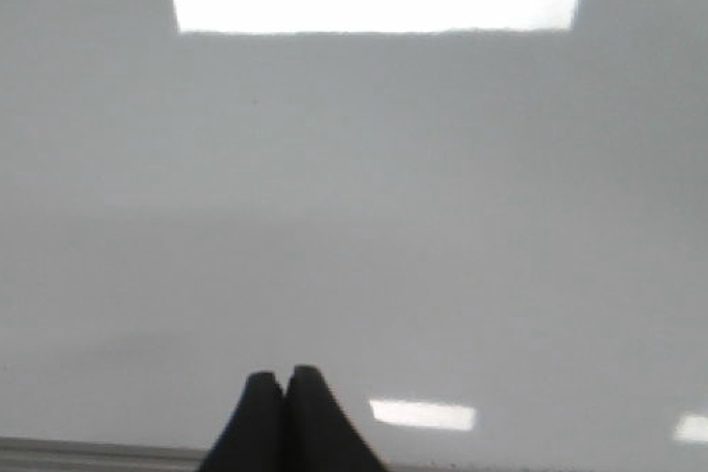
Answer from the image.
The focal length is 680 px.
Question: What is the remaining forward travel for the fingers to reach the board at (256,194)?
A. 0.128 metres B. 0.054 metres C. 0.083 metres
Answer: C

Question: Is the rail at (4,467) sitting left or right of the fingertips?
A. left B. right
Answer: A

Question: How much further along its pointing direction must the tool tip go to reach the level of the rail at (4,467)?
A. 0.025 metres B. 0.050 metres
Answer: B

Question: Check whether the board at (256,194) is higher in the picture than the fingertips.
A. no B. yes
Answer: B

